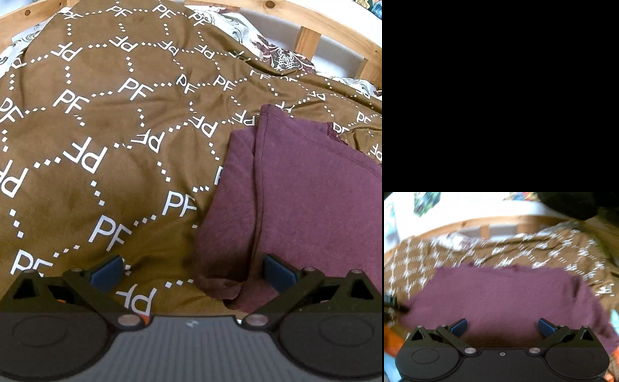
Query: What's the camera depth reading for the shirt at pixel (498, 297) in cm?
Result: 22.7 cm
Query: How far is point (458, 291) from where the picture was taken in cm?
Result: 25.2 cm
Query: From the camera's point of view, is point (465, 297) or point (410, 264) farther away?
Result: point (410, 264)
Query: So is point (564, 336) further from the camera than 4 cm, would you say? Yes or no?
Result: yes
Query: How far into the scene is point (506, 266), counting from the camera in cm?
Result: 31.8 cm
Query: Tell me the distance from the viewpoint to point (486, 261). (Unit: cm)
Result: 34.6 cm
Query: How far is point (546, 224) from where the picture was taken in cm?
Result: 46.0 cm
